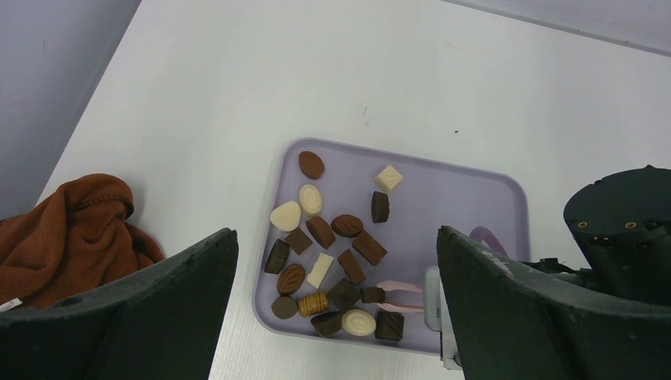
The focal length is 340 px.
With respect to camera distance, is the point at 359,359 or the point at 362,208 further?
the point at 362,208

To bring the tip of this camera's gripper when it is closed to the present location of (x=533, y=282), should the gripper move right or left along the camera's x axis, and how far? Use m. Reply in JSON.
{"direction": "right", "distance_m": 0.051}

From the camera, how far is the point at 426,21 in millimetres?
522

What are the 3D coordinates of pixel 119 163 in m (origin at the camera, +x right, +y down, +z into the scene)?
(-0.248, -0.032, 0.379)

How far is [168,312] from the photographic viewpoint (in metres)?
0.088

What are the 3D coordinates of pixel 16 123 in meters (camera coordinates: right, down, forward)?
(-0.334, -0.070, 0.349)

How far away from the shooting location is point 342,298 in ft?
1.130

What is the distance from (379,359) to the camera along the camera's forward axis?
1.138ft

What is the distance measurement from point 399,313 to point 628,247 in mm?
229

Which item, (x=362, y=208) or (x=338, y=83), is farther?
(x=338, y=83)

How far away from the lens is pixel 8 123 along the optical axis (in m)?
0.341

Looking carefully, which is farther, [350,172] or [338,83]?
[338,83]

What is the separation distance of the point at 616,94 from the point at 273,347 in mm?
613

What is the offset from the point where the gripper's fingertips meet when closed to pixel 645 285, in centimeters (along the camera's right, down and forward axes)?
(15.6, 2.9, 2.3)

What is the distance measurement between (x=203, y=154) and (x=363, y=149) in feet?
0.619

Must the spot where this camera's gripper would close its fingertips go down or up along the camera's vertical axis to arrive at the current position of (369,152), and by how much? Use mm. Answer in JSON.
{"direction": "up", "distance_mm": 67}

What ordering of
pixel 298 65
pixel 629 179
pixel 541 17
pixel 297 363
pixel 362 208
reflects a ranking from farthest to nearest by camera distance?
pixel 541 17 > pixel 298 65 > pixel 362 208 > pixel 297 363 > pixel 629 179

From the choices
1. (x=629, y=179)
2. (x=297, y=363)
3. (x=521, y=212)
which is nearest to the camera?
(x=629, y=179)

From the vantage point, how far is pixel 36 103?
1.208ft

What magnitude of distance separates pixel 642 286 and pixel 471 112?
1.118 feet

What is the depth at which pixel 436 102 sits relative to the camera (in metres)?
0.470

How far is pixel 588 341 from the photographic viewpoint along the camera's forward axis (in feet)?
0.192

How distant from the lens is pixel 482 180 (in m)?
0.435

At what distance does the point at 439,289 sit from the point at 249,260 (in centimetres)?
21.6

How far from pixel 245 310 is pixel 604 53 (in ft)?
2.188

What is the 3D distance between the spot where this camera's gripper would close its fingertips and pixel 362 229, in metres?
0.228

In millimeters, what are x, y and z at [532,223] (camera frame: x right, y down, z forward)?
(240, 40, 426)
